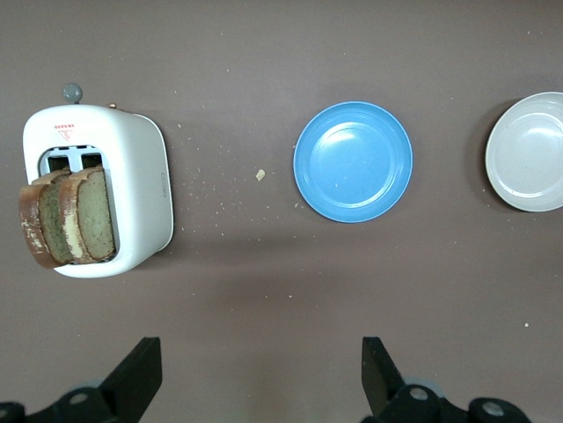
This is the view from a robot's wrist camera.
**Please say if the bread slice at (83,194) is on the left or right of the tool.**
left

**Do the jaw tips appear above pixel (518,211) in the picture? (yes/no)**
no

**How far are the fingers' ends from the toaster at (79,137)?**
15.1 inches

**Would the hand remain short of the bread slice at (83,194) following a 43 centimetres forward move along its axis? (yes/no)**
no

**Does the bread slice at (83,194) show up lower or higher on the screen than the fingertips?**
higher

